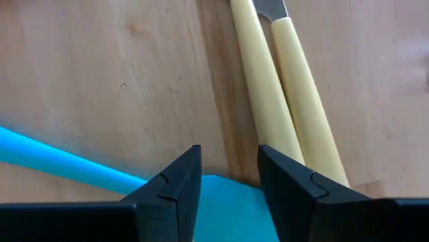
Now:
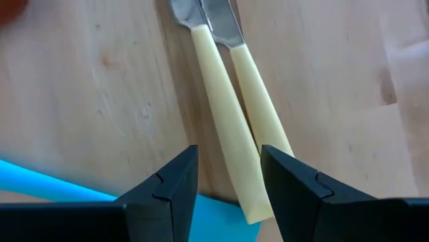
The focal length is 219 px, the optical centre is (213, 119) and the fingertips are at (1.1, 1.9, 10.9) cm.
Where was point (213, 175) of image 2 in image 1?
[244, 158]
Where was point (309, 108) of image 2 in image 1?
[350, 92]
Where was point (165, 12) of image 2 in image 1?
out of view
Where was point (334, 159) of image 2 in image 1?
[372, 147]
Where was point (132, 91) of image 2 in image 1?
[161, 62]
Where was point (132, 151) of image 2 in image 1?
[158, 130]
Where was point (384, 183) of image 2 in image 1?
[422, 176]
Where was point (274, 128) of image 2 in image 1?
[315, 112]
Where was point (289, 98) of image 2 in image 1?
[331, 80]
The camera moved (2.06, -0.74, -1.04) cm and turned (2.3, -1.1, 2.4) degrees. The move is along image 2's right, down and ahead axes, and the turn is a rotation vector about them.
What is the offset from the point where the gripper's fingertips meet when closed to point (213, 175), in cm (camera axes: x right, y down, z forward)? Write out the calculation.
In image 1: (244, 158)
Lens distortion: small
Corrected for the turn = (244, 158) rotated by (-2.3, 1.1, -2.4) degrees = (250, 166)
Shift in x = 250 - 213 = 37 px
Pixels from centre = 250 - 213 = 37 px
Depth = (focal length * move right - pixels from centre * move ahead) / shift = (219 * 2.06 - 37 * (-1.04)) / 37 = (451.14 - (-38.48)) / 37 = 489.62 / 37 = 13.2 cm
Right of the camera = (x - centre x) * depth / focal length = (213 - 213) * 13.2 / 219 = 0.0 cm
Down from the camera = (y - centre y) * depth / focal length = (175 - 119) * 13.2 / 219 = 3.4 cm
Offset = (right, down, depth) - fingertips = (0.0, 3.4, 13.2) - (1.1, 1.9, 10.9) = (-1.1, 1.5, 2.3) cm
Is that point where the fingertips would close? no
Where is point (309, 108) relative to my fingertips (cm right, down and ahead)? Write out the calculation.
In image 1: (350, 92)
Lens distortion: small
Corrected for the turn = (350, 92) rotated by (-2.3, 1.1, -2.4) degrees = (354, 95)
Shift in x = 354 - 309 = 45 px
Pixels from centre = 354 - 213 = 141 px
Depth = (focal length * move right - pixels from centre * move ahead) / shift = (219 * 2.06 - 141 * (-1.04)) / 45 = (451.14 - (-146.64)) / 45 = 597.78 / 45 = 13.3 cm
Right of the camera = (x - centre x) * depth / focal length = (309 - 213) * 13.3 / 219 = 5.8 cm
Down from the camera = (y - centre y) * depth / focal length = (108 - 119) * 13.3 / 219 = -0.7 cm
Offset = (right, down, depth) - fingertips = (5.8, -0.7, 13.3) - (1.1, 1.9, 10.9) = (4.7, -2.6, 2.4) cm
Is that point where the fingertips would close? no
